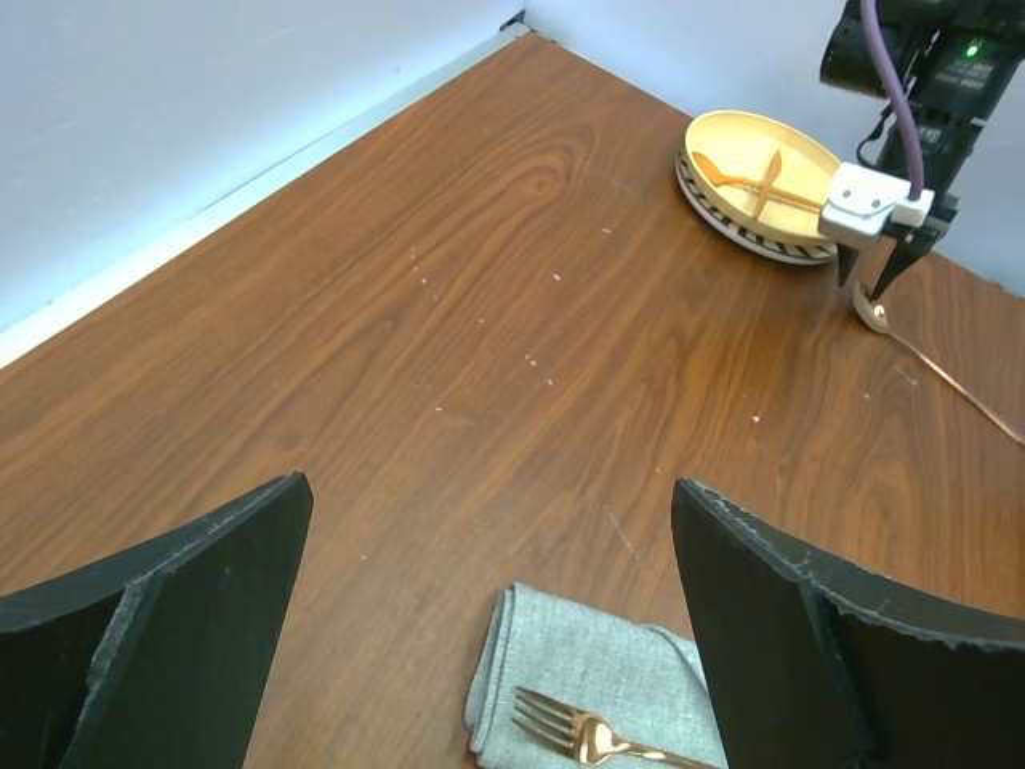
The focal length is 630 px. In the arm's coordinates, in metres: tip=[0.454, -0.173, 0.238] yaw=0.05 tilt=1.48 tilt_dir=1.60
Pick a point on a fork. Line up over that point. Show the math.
Fork: at (567, 729)
Where the gripper would land: (421, 684)
Gap right in the image ≈ 0.073 m
Gap up in the image ≈ -0.023 m
Image right, in the arm's axes = (cos(yaw), sin(yaw)) = (cos(0.05), sin(0.05)) = (0.999, 0.050)
Image up, in the arm's axes = (-sin(yaw), cos(yaw)) = (-0.050, 0.999)
Move = gap right × image right + gap up × image up = 0.073 × (0.999, 0.050) + (-0.023) × (-0.050, 0.999) = (0.074, -0.019) m
Goal = tip + move = (0.454, -0.173) + (0.074, -0.019) = (0.528, -0.192) m
Length of the move = √(0.074² + (-0.019)²) = 0.076 m
Lined up before the move (within 0.02 m)? 0.076 ≥ 0.02, so no
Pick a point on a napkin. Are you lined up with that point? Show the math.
Napkin: at (625, 672)
Where the gripper would land: (421, 684)
Gap right in the image ≈ 0.106 m
Gap up in the image ≈ 0.006 m
Image right, in the arm's axes = (cos(yaw), sin(yaw)) = (cos(0.05), sin(0.05)) = (0.999, 0.050)
Image up, in the arm's axes = (-sin(yaw), cos(yaw)) = (-0.050, 0.999)
Move = gap right × image right + gap up × image up = 0.106 × (0.999, 0.050) + 0.006 × (-0.050, 0.999) = (0.106, 0.011) m
Goal = tip + move = (0.454, -0.173) + (0.106, 0.011) = (0.560, -0.162) m
Length of the move = √(0.106² + 0.011²) = 0.107 m
Lined up (within 0.02 m)? 0.107 ≥ 0.02, so no
